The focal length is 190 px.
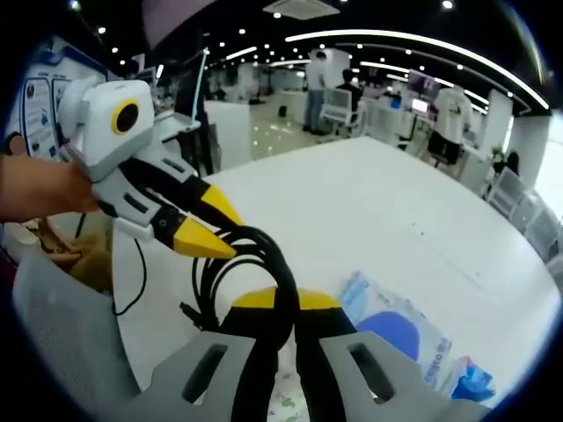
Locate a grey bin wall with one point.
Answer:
(61, 335)

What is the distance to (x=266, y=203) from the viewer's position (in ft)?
1.367

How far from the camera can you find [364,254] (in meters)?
0.306

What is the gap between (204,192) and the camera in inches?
5.89

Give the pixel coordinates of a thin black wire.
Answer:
[144,272]

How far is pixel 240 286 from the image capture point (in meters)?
0.255

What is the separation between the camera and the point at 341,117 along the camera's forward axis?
2.486 metres

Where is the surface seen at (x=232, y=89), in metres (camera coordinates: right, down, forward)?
(-1.485, -3.370, 4.387)

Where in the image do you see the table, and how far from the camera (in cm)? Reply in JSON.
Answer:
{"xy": [351, 202], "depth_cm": 42.9}

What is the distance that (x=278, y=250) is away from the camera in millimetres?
142

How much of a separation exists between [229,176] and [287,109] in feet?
15.021

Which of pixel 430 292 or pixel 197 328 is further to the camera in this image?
pixel 430 292

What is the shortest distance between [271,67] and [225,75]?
1341 mm

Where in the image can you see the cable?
(264,251)

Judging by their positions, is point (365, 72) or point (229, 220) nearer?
point (229, 220)

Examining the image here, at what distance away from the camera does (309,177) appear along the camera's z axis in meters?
0.521

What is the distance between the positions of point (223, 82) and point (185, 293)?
5607 millimetres

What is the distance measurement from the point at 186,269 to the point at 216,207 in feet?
0.620

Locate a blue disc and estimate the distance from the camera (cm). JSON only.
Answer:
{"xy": [400, 332], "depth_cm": 17.7}

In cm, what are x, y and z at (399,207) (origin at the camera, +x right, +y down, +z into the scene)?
(29.9, -0.2, 42.2)

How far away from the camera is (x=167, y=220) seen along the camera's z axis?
0.118 meters

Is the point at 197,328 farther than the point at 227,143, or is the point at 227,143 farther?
the point at 227,143
